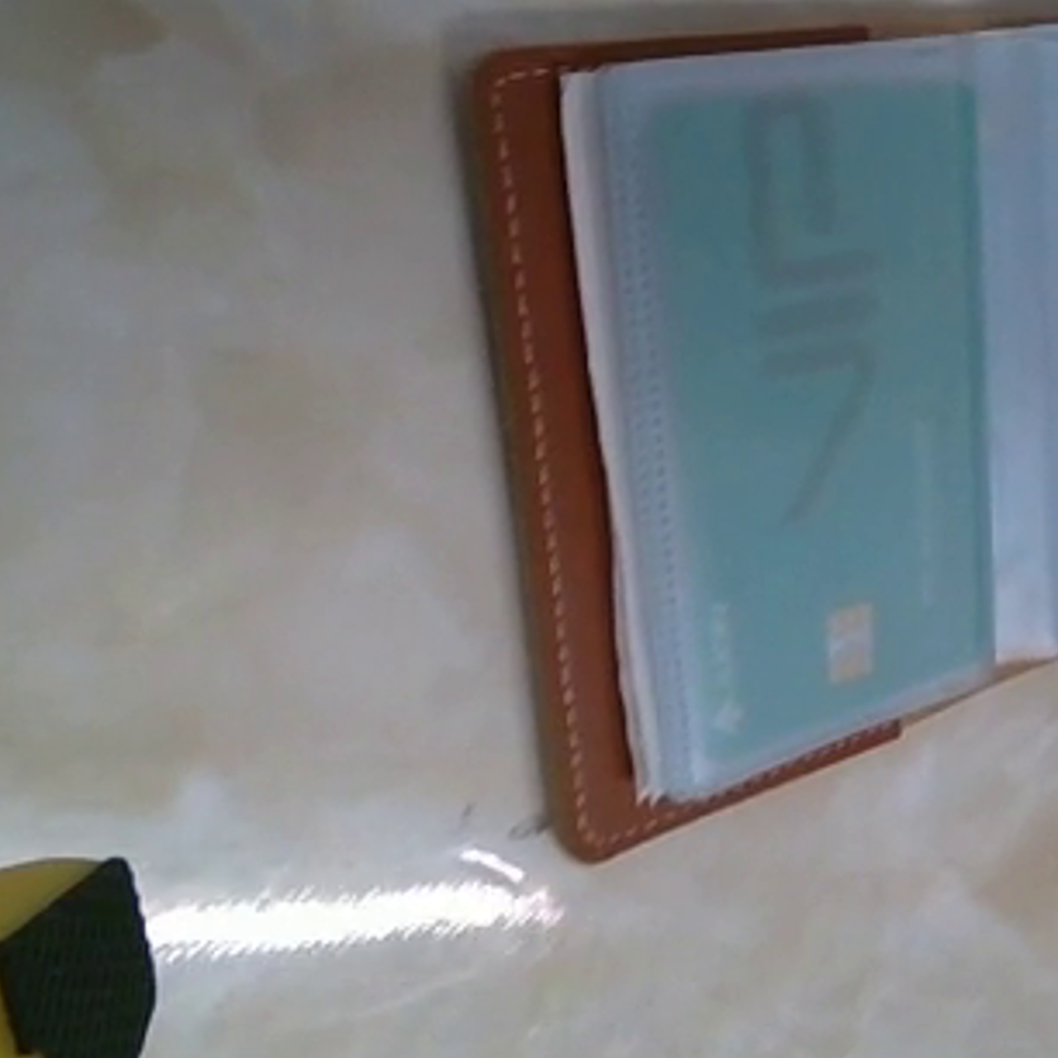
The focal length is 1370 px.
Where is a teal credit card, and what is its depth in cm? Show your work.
Position in the image: (786, 188)
Edge pixels: (785, 54), (820, 745)
Apparent size = sqrt((820 - 785)^2 + (745 - 54)^2) = 692 px
Physical size: about 9.3 cm
Distance = focal length * physical size / apparent size = 1370 * 9.3 / 692 = 18.4 cm
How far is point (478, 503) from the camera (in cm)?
16.7
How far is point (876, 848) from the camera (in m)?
0.215
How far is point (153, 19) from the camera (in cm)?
13.8
